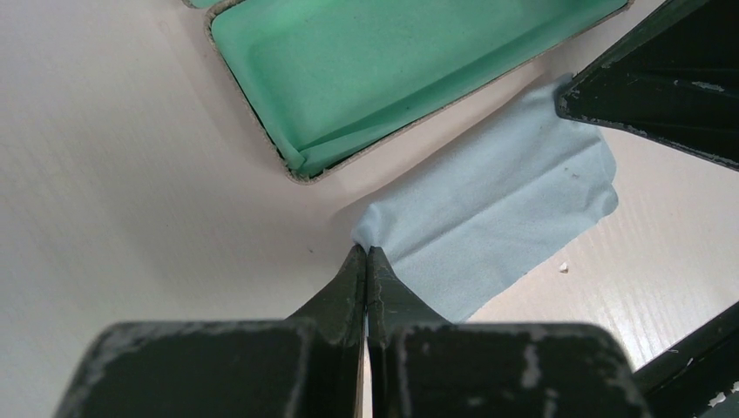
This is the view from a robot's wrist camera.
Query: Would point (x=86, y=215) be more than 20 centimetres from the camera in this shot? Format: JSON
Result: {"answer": false}
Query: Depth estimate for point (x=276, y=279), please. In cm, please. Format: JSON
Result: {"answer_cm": 15}
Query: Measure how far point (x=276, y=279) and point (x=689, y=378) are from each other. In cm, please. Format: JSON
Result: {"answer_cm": 24}
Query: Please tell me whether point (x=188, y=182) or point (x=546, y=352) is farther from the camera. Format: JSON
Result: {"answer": "point (x=188, y=182)"}
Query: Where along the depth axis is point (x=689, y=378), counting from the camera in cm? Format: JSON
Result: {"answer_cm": 21}
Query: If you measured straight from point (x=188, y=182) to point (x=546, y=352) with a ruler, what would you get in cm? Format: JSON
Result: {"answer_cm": 14}
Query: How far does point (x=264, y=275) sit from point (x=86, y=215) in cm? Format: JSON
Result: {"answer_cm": 7}
